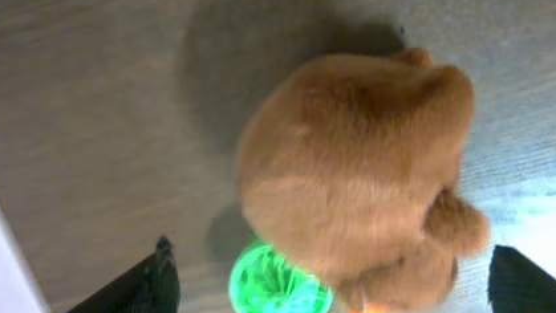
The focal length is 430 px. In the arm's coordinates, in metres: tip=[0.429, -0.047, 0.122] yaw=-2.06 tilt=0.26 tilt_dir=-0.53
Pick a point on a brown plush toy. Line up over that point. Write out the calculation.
Brown plush toy: at (354, 137)
Spot straight below the gripper: (321, 187)
Error right in the picture ≈ 0.012 m
Error up in the picture ≈ 0.018 m
Picture right, in the arm's axes = (cos(yaw), sin(yaw)) = (cos(-2.06), sin(-2.06)) = (-0.470, -0.883)
Picture up, in the arm's axes = (-sin(yaw), cos(yaw)) = (0.883, -0.470)
Move = error right · picture right + error up · picture up = 0.012 · (-0.470, -0.883) + 0.018 · (0.883, -0.470) = (0.010, -0.019) m
New position = tip + move = (0.429, -0.047) + (0.010, -0.019) = (0.439, -0.066) m
Length of the move = √(0.010² + (-0.019)²) = 0.021 m
Lined up before the move (within 0.02 m)? 0.021 ≥ 0.02, so no
